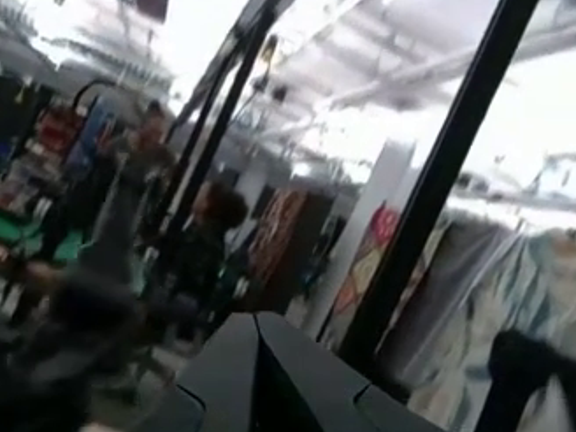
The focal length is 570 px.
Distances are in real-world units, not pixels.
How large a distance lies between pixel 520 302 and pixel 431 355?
0.769 m

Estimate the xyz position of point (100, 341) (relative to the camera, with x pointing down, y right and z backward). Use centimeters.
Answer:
(11.1, -16.5, -48.0)

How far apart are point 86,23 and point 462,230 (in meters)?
3.427

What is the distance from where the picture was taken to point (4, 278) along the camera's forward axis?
1674mm

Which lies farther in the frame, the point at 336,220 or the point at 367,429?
the point at 336,220

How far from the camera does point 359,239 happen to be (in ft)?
16.958

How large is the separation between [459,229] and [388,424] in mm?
4047

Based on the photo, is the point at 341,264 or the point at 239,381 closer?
the point at 239,381

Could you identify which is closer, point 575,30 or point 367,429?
point 367,429

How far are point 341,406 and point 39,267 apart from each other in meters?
1.894

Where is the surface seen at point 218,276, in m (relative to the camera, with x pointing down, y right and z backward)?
(0.267, -0.310, -2.484)

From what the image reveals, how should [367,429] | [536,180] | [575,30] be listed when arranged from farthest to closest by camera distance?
[536,180], [575,30], [367,429]

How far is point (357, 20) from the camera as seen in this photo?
430.4cm

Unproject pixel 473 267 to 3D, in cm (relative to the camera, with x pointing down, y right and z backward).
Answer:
(31.7, 109.5, -359.6)

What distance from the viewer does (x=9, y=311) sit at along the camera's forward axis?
2.659 metres

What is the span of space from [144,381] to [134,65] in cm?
277.9

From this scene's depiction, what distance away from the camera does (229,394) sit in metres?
0.071

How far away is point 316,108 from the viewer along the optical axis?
16.422ft

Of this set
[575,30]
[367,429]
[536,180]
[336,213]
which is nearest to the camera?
[367,429]

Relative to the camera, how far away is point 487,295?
3340 mm

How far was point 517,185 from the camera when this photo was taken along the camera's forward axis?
14.276 ft

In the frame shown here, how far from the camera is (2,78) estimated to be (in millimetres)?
4651

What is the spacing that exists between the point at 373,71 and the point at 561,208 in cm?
174.4
